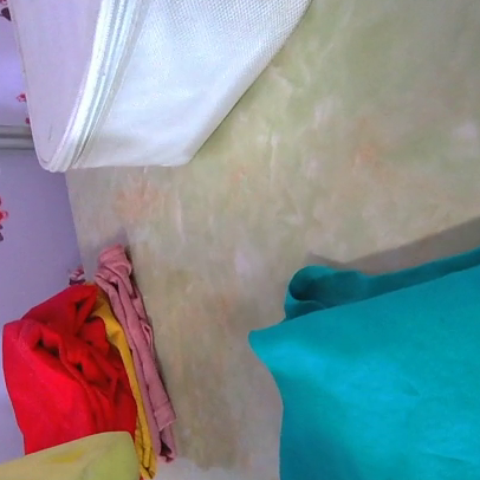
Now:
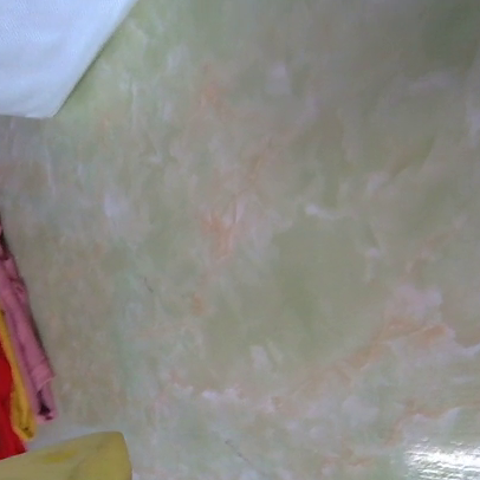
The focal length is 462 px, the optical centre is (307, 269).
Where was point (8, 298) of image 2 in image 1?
[136, 337]
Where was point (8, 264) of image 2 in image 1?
[137, 303]
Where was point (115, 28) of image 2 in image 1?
[255, 78]
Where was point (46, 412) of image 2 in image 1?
[167, 453]
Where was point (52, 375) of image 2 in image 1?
[174, 417]
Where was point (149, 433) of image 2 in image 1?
out of view
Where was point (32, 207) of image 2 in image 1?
[161, 251]
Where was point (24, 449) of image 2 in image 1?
out of view
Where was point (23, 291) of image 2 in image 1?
[149, 331]
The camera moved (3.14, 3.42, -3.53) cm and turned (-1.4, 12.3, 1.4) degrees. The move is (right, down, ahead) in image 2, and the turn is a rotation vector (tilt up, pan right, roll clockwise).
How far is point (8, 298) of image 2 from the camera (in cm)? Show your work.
In image 1: (136, 337)
Lens distortion: small
Corrected for the turn = (136, 337) rotated by (1.4, -12.3, -1.4) degrees = (14, 338)
Disparity in y = 338 - 298 = 40 px
Pixels from centre = 338 - 269 = 69 px
Depth = (focal length · move down - pixels from centre · move ahead) / disparity = (462 · 3.42 - 69 · (-3.53)) / 40 = (1580.04 - (-243.57)) / 40 = 1823.61 / 40 = 45.6 cm
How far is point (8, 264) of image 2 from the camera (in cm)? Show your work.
In image 1: (137, 303)
Lens distortion: small
Corrected for the turn = (137, 303) rotated by (1.4, -12.3, -1.4) degrees = (14, 301)
Disparity in y = 301 - 264 = 37 px
Pixels from centre = 301 - 269 = 32 px
Depth = (focal length · move down - pixels from centre · move ahead) / disparity = (462 · 3.42 - 32 · (-3.53)) / 37 = (1580.04 - (-112.96)) / 37 = 1693 / 37 = 45.8 cm
